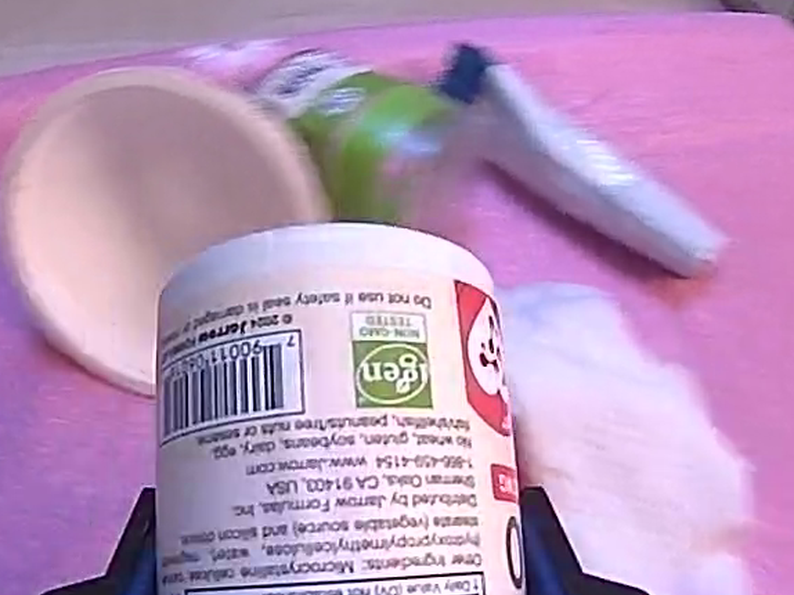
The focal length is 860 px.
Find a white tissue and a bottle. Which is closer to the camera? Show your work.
White tissue: pixel (650, 494), depth: about 20.3 cm
Bottle: pixel (335, 437), depth: about 9.1 cm
Compare the depths: 9.1 < 20.3
Closer: bottle
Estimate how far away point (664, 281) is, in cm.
27.6
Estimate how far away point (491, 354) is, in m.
0.103
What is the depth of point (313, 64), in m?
0.269
